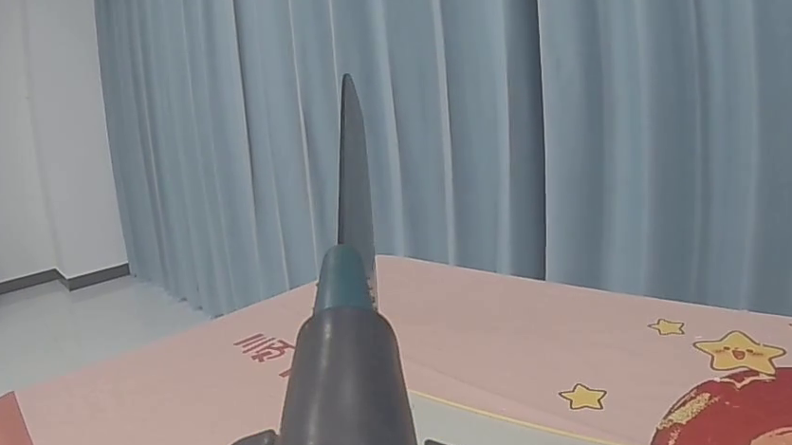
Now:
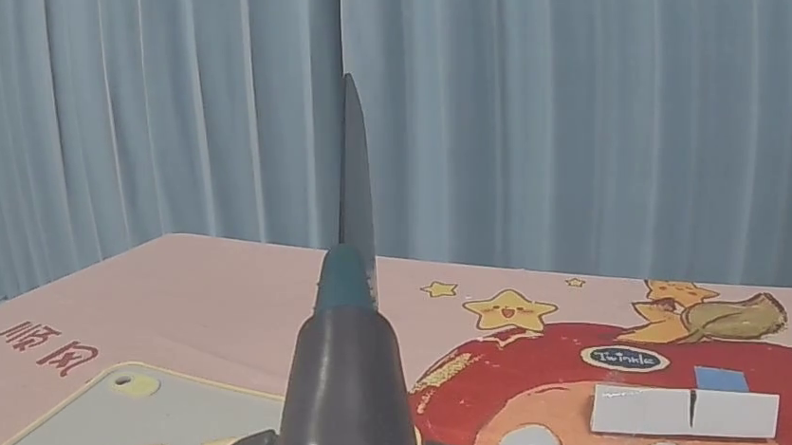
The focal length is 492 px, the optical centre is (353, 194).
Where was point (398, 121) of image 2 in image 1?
[597, 149]
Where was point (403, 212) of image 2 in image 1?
[599, 243]
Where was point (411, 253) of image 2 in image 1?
[612, 286]
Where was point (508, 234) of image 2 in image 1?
[706, 270]
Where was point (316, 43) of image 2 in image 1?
[513, 69]
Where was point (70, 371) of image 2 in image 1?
hidden
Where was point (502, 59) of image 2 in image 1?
[704, 86]
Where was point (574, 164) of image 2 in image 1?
[779, 198]
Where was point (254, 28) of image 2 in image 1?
[449, 54]
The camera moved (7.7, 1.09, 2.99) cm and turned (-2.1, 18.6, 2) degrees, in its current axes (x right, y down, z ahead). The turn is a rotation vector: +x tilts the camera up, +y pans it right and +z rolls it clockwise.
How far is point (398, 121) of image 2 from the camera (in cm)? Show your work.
In image 1: (597, 149)
Lens distortion: too large to triangulate
Depth ≈ 106.3 cm
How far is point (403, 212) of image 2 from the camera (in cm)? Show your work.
In image 1: (599, 243)
Lens distortion: too large to triangulate
Depth ≈ 110.2 cm
